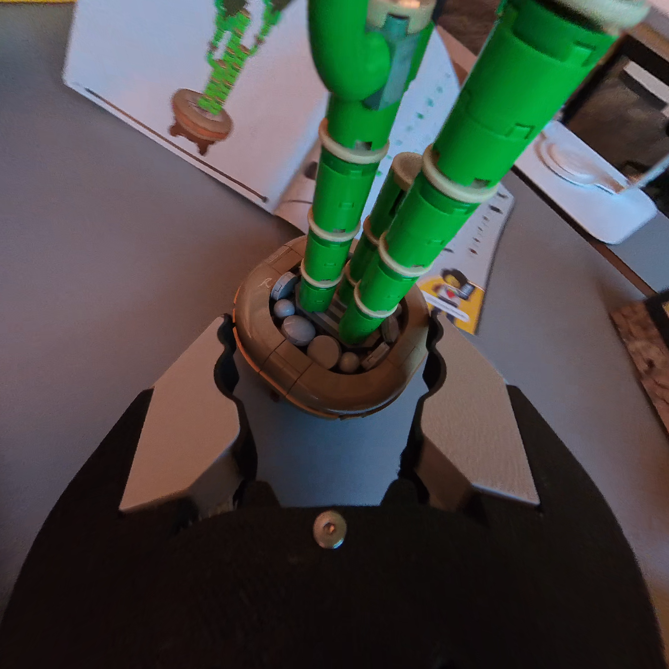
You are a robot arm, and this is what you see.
**Question:** From where the camera sits, does the point at (x=21, y=319) lie nearer than the point at (x=482, y=34)? True or false?
**Answer:** true

**Question:** Distance of the point at (x=385, y=339) from the lens, in cm? Tell me briefly.
**Answer:** About 13.1 centimetres from the camera.

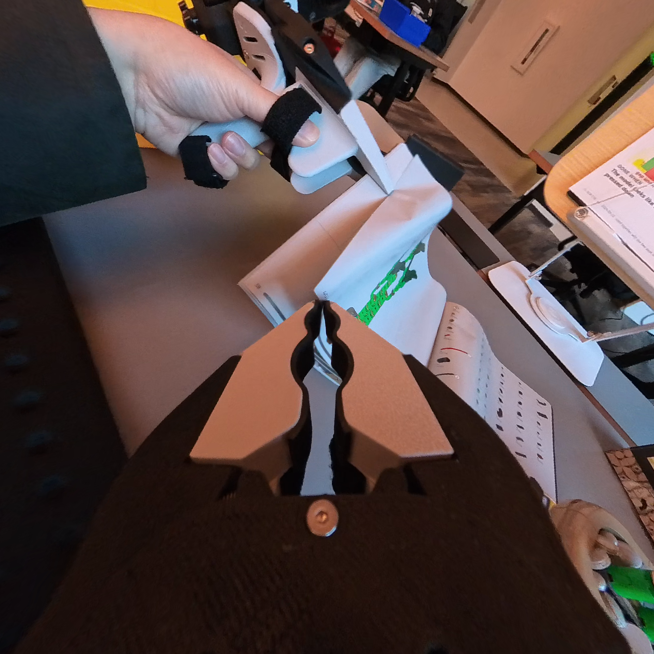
**Question:** From where the camera sits, does the point at (x=16, y=65) lie nearer than the point at (x=599, y=420)? True or false?
**Answer:** true

**Question:** Distance of the point at (x=129, y=581) from the lens, in cm? Tell me briefly.
**Answer:** About 4.3 centimetres from the camera.

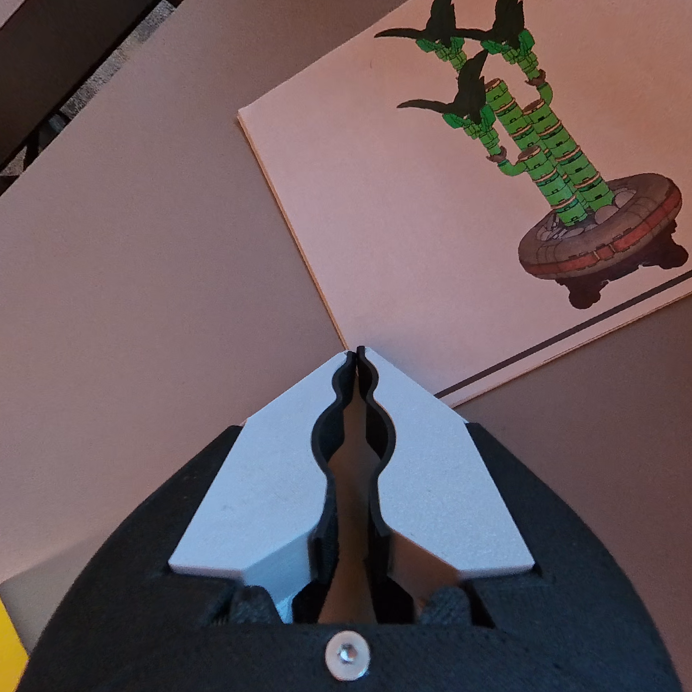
**Question:** From where the camera sits, does the point at (x=384, y=397) lie nearer than the point at (x=501, y=56)? True or false?
**Answer:** true

**Question:** Distance of the point at (x=545, y=401) from the lens, in cm? Tell me briefly.
**Answer:** About 13.2 centimetres from the camera.

